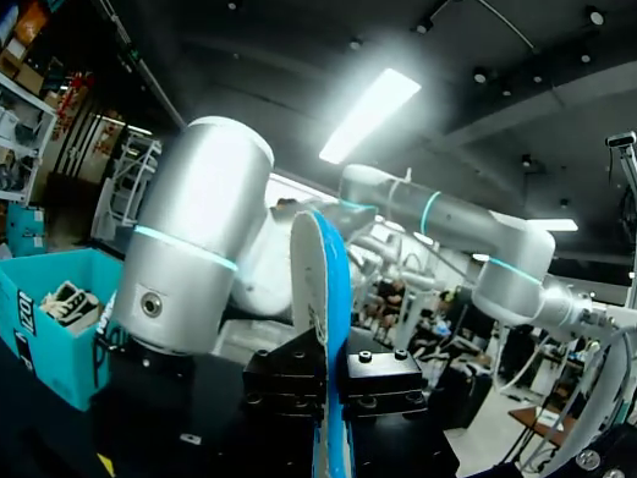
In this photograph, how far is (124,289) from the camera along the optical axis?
5.70 inches

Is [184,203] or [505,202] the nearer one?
[184,203]

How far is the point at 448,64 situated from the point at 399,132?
128.2cm

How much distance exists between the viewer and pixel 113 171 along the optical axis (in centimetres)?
308.0

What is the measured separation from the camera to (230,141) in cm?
17.4

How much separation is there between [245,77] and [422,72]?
7.159ft

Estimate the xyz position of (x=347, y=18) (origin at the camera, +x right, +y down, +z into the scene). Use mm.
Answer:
(212, -1793, 1527)

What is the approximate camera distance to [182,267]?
0.502 ft

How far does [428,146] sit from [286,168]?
2688 millimetres

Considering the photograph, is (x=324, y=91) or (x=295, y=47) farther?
(x=324, y=91)

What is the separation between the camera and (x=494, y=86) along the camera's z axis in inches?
61.06

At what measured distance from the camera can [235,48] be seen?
2.189 metres

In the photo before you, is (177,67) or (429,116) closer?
(429,116)

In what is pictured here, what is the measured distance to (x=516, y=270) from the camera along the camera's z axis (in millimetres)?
344

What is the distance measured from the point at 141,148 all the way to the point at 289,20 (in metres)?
3.153

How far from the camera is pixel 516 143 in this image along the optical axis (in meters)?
2.087

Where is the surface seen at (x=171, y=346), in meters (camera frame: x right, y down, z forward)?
(-0.101, 0.073, 0.145)
